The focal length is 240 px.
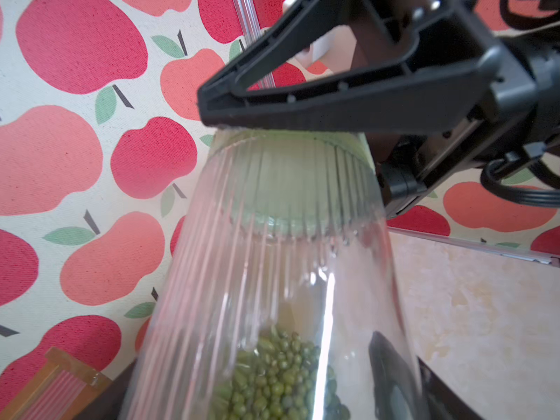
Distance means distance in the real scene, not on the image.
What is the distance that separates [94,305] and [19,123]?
0.30 metres

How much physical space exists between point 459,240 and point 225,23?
79.4cm

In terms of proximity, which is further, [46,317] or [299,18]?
[46,317]

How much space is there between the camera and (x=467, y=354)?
412 mm

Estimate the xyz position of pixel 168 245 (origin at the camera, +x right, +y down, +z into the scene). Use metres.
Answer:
(-0.255, 0.075, 0.535)

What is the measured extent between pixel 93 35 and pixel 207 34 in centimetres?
23.9

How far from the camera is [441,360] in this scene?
41.6 cm

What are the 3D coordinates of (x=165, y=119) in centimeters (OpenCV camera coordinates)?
(-24.9, -18.3, 50.1)

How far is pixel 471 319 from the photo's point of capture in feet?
1.48

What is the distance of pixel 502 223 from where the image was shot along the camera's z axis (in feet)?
1.84

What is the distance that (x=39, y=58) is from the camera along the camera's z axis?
0.35 meters

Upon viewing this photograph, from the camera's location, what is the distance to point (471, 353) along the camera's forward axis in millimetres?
412

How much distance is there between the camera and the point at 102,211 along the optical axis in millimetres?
430

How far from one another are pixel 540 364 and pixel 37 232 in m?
0.81

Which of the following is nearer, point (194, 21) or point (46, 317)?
point (46, 317)

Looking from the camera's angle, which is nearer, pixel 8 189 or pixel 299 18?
pixel 299 18

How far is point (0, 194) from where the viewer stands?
1.082ft
